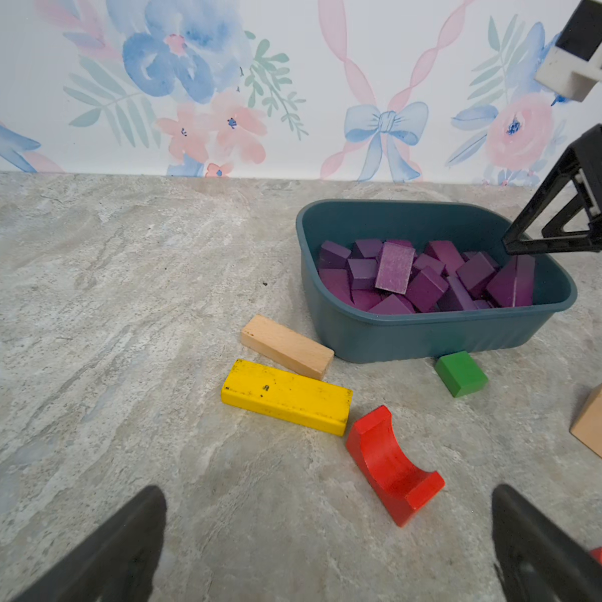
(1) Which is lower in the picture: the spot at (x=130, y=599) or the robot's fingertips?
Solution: the spot at (x=130, y=599)
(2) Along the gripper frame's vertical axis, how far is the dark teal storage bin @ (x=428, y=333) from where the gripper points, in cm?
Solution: 4.7 cm down
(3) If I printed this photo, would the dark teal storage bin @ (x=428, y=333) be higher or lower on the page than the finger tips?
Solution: higher
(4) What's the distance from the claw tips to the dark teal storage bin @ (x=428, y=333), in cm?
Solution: 18.3 cm
